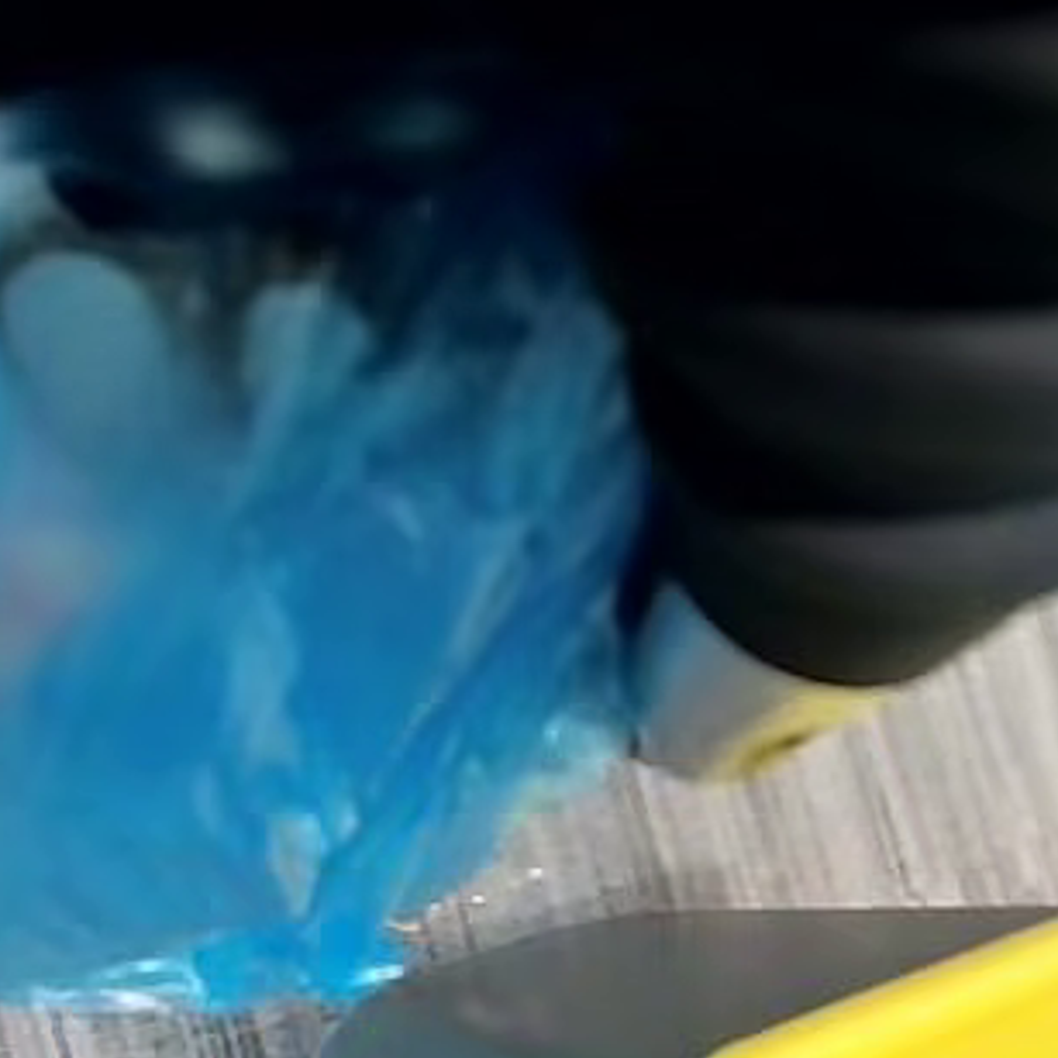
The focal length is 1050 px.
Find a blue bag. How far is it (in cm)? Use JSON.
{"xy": [129, 597], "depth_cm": 8.0}
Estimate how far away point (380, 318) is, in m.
0.077
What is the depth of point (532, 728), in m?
0.089
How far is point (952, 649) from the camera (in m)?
0.075
